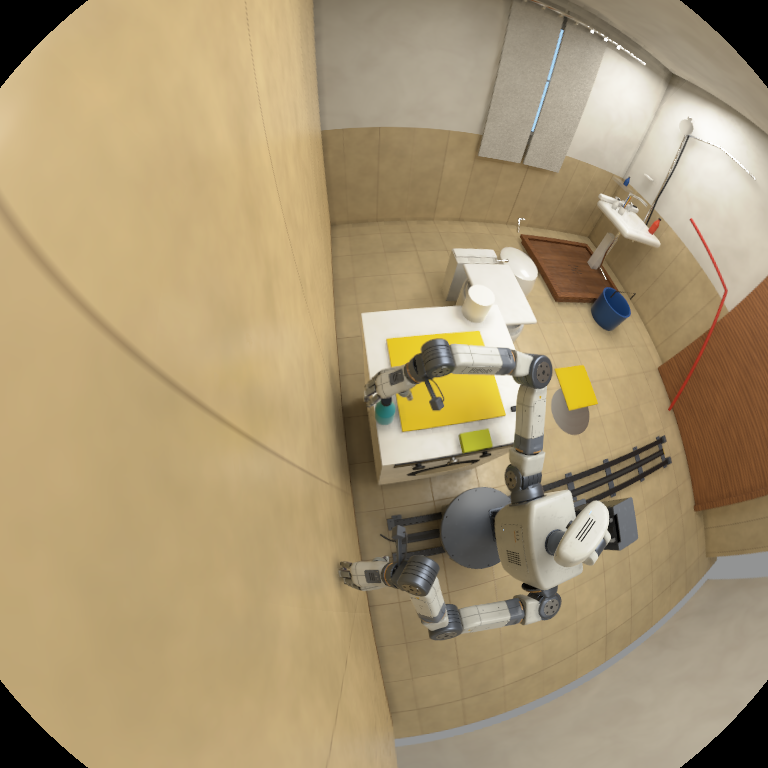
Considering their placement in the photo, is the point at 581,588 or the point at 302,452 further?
the point at 581,588

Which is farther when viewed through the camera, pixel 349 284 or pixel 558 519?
pixel 349 284

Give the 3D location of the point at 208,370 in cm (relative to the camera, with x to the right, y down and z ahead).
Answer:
(-13.5, -1.0, 19.7)

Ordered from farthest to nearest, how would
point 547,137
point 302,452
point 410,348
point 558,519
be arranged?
point 547,137
point 410,348
point 558,519
point 302,452

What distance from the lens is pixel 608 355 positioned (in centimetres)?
215.0

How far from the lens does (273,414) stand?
361 mm

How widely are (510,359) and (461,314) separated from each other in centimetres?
51.9

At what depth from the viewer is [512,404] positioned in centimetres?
100.5

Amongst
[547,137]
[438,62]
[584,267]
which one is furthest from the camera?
[584,267]

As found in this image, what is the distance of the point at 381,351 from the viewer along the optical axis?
1.074 meters

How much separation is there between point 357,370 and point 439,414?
109.9 cm

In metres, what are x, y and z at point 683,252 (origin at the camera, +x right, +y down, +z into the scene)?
(2.984, -1.310, 1.581)

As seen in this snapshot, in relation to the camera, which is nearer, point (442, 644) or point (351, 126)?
point (442, 644)

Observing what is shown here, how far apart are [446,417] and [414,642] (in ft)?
4.832

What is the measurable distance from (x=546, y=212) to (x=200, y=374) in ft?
12.331

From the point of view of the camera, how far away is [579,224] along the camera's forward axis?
9.065 feet

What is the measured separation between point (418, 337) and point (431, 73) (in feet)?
7.215

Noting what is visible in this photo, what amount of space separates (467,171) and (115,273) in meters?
3.026

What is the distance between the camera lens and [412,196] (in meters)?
2.445

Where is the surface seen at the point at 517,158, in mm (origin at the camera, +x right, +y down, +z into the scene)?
(1244, -2102, 1952)

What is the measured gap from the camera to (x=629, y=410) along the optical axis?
6.335ft

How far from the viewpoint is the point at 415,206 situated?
8.403ft

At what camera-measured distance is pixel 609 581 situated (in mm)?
1359
